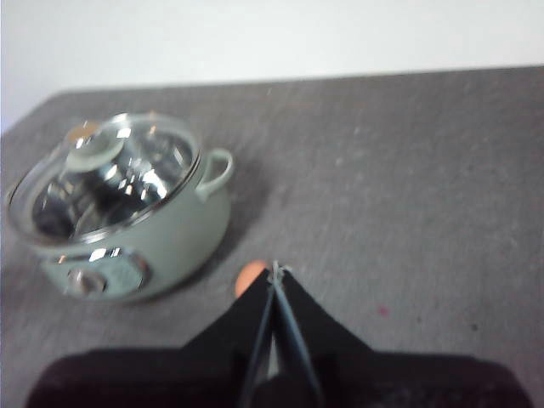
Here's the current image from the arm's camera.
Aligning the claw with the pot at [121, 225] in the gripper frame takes 15.9 cm to the left and 9.1 cm down.
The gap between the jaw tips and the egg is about 31.8 cm.
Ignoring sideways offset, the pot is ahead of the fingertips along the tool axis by 24.1 cm.
